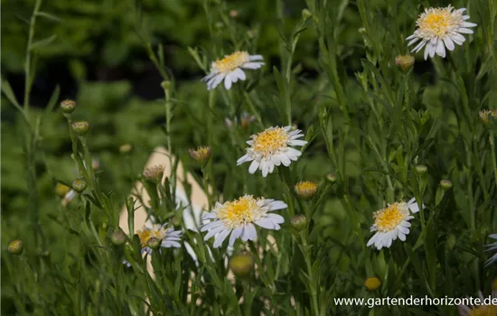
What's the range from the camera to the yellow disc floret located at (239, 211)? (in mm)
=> Approx. 388 mm
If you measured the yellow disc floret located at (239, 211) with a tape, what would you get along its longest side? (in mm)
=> Approx. 15 mm
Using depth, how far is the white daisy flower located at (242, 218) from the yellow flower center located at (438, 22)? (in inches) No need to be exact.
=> Approx. 4 in
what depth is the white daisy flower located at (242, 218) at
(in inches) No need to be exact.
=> Approx. 15 in
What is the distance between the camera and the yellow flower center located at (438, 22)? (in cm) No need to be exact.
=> Approx. 41 cm
